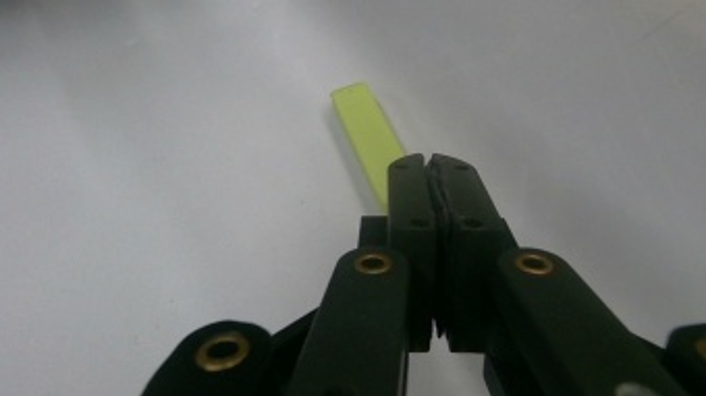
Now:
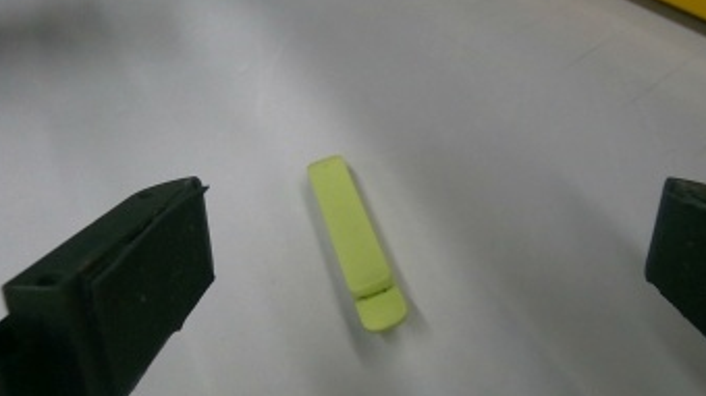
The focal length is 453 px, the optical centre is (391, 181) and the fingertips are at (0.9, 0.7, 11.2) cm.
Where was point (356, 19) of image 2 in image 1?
out of view
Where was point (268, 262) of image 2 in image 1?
[295, 184]
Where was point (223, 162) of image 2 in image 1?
[241, 94]
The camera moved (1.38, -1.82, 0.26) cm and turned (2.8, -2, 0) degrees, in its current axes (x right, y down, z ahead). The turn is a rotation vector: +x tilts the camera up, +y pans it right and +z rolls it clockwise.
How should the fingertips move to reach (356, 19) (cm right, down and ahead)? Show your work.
Match in image 1: out of view, so can't triangulate
Depth ≈ 22.2 cm
Right of the camera = (x - centre x) · depth / focal length = (356 - 391) · 22.2 / 453 = -1.7 cm
Down from the camera = (y - centre y) · depth / focal length = (19 - 181) · 22.2 / 453 = -7.9 cm
Offset = (right, down, depth) - fingertips = (-1.7, -7.9, 22.2) - (0.9, 0.7, 11.2) = (-2.6, -8.6, 11.0) cm
Between the fingers? no
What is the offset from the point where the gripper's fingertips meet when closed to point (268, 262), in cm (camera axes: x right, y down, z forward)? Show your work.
Match in image 1: (295, 184)
Lens distortion: small
Corrected for the turn = (295, 184) rotated by (-2.8, 2, 0) degrees = (311, 206)
Disparity in y = 206 - 262 = -56 px
Pixels from centre = 206 - 181 = 25 px
Depth = (focal length · move down - pixels from centre · move ahead) / disparity = (453 · (-1.82) - 25 · 0.26) / (-56) = (-824.46 - 6.5) / (-56) = -830.96 / (-56) = 14.8 cm
Right of the camera = (x - centre x) · depth / focal length = (268 - 391) · 14.8 / 453 = -4.0 cm
Down from the camera = (y - centre y) · depth / focal length = (262 - 181) · 14.8 / 453 = 2.6 cm
Offset = (right, down, depth) - fingertips = (-4.0, 2.6, 14.8) - (0.9, 0.7, 11.2) = (-4.9, 1.9, 3.6) cm
Between the fingers? no
